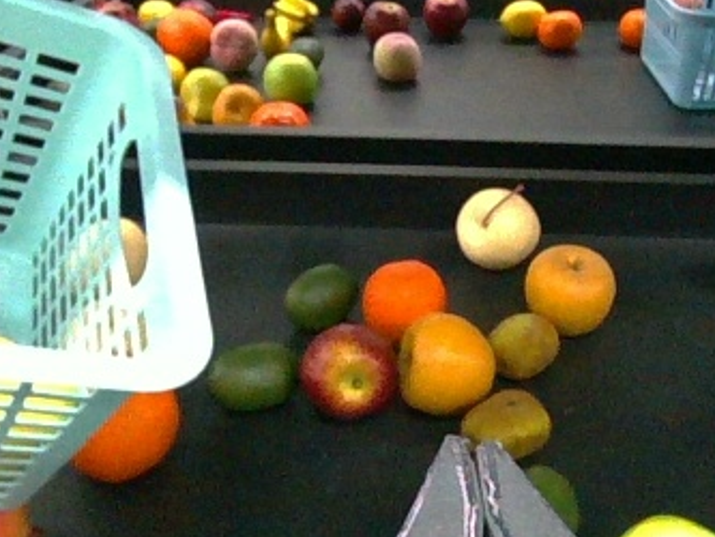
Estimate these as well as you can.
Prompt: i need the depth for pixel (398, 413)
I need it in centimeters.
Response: around 72.2 centimeters

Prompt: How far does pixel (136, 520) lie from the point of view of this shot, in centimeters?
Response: around 63.4 centimeters

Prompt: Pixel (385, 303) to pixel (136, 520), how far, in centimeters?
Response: around 28.0 centimeters

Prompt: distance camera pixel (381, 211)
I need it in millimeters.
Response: around 972 millimeters

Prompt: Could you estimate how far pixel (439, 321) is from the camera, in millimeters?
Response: around 722 millimeters

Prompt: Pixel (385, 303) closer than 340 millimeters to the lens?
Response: no

